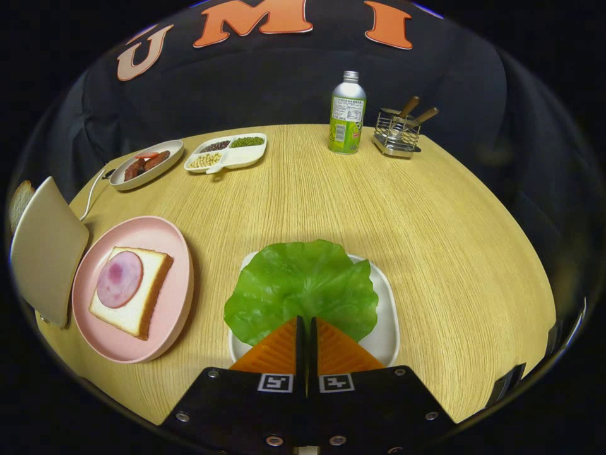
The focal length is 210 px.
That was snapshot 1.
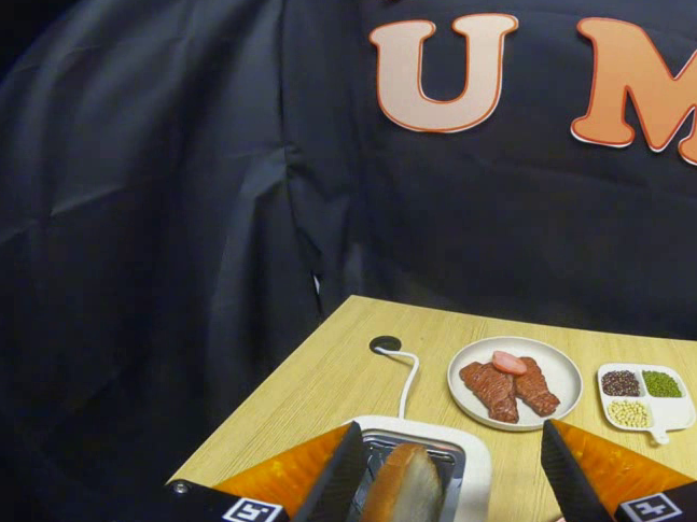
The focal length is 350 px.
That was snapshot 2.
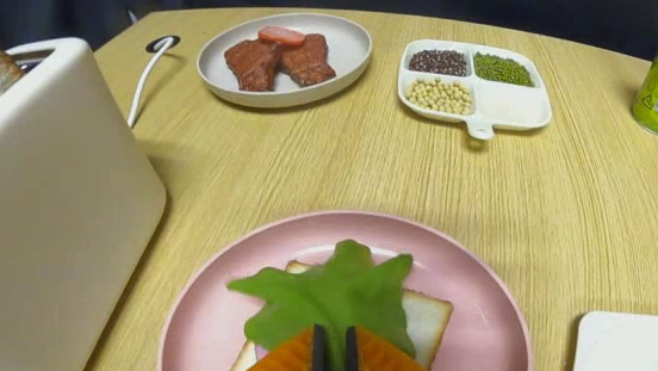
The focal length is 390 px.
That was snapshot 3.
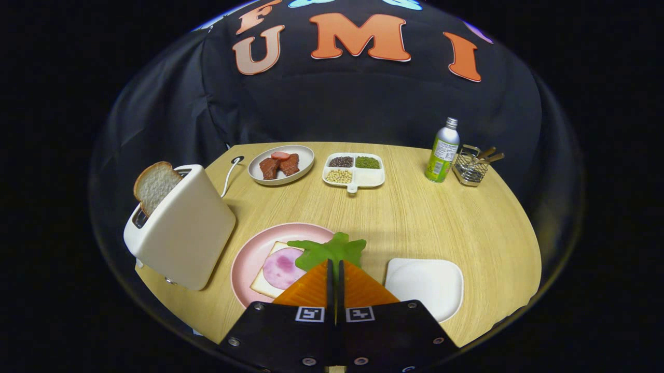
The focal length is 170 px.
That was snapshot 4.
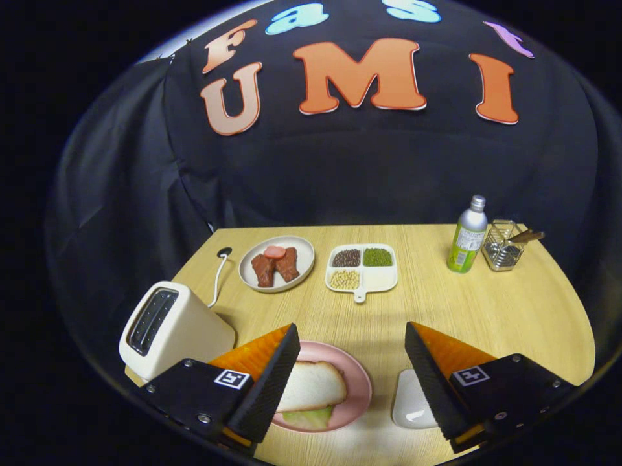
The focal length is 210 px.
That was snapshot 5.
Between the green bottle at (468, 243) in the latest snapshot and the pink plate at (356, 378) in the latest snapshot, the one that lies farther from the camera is the green bottle.
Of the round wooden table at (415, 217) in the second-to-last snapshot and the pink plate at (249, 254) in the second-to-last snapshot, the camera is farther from the round wooden table.
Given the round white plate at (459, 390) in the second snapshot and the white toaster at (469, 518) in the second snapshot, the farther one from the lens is the round white plate.
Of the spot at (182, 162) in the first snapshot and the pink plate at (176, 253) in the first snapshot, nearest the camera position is the pink plate at (176, 253) in the first snapshot.
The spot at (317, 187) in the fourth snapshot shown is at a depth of 39.5cm.
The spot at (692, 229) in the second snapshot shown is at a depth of 42.2cm.
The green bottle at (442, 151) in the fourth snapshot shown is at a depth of 33.4cm.
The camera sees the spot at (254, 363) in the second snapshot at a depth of 90.1cm.
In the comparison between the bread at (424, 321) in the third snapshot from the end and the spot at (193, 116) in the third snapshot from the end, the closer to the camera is the bread at (424, 321) in the third snapshot from the end.
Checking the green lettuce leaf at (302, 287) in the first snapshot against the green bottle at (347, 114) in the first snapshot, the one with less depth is the green lettuce leaf.
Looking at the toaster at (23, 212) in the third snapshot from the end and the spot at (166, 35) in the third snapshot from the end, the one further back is the spot at (166, 35) in the third snapshot from the end.
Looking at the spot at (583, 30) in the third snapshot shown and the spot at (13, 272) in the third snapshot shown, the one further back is the spot at (583, 30) in the third snapshot shown.
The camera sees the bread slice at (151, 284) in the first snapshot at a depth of 14.9cm.
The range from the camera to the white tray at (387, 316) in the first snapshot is 14.7cm.
